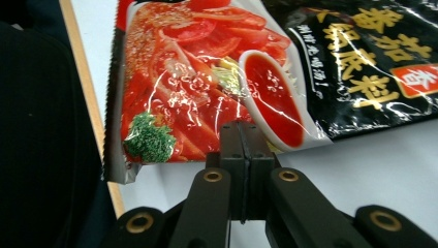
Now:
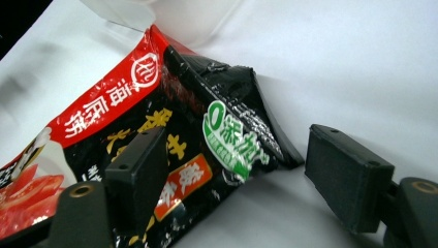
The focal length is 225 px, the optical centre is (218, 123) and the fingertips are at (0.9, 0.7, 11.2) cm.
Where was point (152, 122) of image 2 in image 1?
[370, 16]
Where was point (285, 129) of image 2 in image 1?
out of view
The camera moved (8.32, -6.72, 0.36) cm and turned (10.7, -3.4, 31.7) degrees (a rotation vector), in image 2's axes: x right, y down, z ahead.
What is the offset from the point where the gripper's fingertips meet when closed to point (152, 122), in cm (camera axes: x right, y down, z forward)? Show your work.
Same point in image 1: (370, 16)
Lens distortion: small
Corrected for the turn = (370, 16) rotated by (-10.7, 3.4, -31.7) degrees = (309, -2)
Shift in x = 309 − 152 = 157 px
Pixels from centre = 309 − 218 = 91 px
Depth = (focal length × move right − pixels from centre × move ahead) / shift = (225 × 8.32 − 91 × 0.36) / 157 = (1872 − 32.76) / 157 = 1839.24 / 157 = 11.7 cm
Right of the camera = (x − centre x) × depth / focal length = (152 − 218) × 11.7 / 225 = -3.4 cm
Down from the camera = (y − centre y) × depth / focal length = (122 − 123) × 11.7 / 225 = -0.1 cm
Offset = (right, down, depth) − fingertips = (-3.4, -0.1, 11.7) − (0.9, 0.7, 11.2) = (-4.3, -0.8, 0.5) cm
If I closed now, would that point be between the fingertips? maybe
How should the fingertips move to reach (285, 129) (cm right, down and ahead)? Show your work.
Same point in image 1: out of view, so can't triangulate
Depth ≈ 12.1 cm
Right of the camera = (x − centre x) × depth / focal length = (285 − 218) × 12.1 / 225 = 3.6 cm
Down from the camera = (y − centre y) × depth / focal length = (129 − 123) × 12.1 / 225 = 0.3 cm
Offset = (right, down, depth) − fingertips = (3.6, 0.3, 12.1) − (0.9, 0.7, 11.2) = (2.7, -0.4, 0.9) cm
If I closed now, would that point be between the fingertips? maybe
